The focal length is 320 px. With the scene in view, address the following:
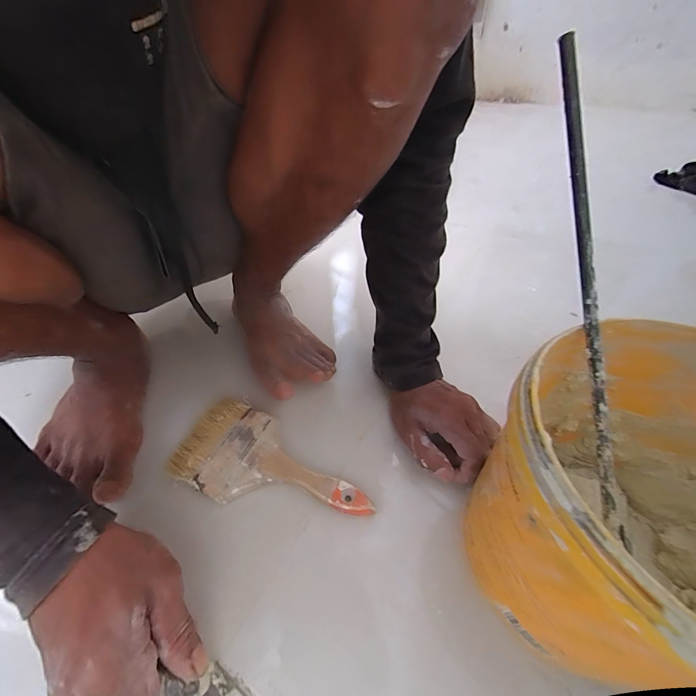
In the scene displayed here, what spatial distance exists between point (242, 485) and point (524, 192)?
36.05 inches

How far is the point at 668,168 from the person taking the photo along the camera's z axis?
0.809 metres

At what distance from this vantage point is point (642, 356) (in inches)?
9.67

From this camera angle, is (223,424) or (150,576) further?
(223,424)

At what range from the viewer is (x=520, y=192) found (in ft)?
2.707

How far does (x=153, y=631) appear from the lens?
0.207 metres

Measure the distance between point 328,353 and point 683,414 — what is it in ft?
1.118

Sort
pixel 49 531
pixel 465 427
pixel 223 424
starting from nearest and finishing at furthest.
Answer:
1. pixel 49 531
2. pixel 465 427
3. pixel 223 424

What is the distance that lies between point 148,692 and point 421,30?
1.215ft

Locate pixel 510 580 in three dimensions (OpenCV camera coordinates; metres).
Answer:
(0.106, 0.151, 0.207)

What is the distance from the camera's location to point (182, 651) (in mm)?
214

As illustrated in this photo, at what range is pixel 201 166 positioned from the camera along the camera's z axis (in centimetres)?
24.9

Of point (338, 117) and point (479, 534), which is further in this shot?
point (479, 534)

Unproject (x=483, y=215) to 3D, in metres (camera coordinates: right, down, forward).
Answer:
(0.392, -0.382, 0.919)

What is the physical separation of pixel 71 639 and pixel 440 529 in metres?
0.264

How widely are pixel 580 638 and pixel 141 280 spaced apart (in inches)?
16.05

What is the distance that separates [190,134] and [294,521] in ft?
1.082

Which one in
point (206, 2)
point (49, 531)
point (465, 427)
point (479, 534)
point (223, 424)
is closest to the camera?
point (206, 2)

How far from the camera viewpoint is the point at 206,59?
0.179 m

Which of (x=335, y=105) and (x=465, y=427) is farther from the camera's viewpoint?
(x=465, y=427)

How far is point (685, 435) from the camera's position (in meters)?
0.245

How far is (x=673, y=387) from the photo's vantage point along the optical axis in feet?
0.790

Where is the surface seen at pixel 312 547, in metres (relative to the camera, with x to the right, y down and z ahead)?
(-0.032, 0.180, 0.287)
